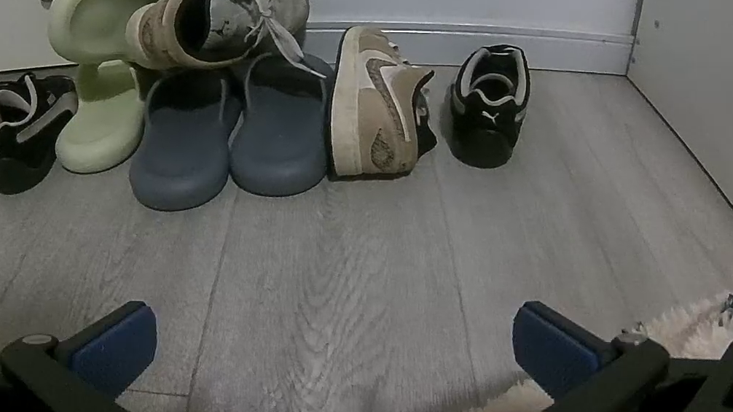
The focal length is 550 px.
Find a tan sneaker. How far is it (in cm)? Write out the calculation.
Position in the image: (382, 133)
Endpoints: (331, 101), (424, 99)
Size in the image = sqrt((424 - 331)^2 + (101 - 99)^2) = 93 px
Real size ≈ 8.6 cm
Distance from the camera = focal length * real size / size in the image = 550 * 8.6 / 93 = 50.9 cm
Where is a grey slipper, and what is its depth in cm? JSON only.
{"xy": [180, 165], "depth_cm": 49.8}
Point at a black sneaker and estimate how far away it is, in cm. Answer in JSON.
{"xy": [26, 113], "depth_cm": 54.2}
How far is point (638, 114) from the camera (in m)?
0.68
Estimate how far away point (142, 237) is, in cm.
47.7
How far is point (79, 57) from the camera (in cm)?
54.8
